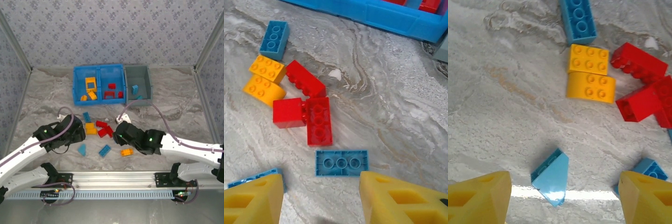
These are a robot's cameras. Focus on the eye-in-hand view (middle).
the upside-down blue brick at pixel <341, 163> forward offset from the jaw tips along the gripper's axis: 4.2 in
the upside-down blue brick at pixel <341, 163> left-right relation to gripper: Right
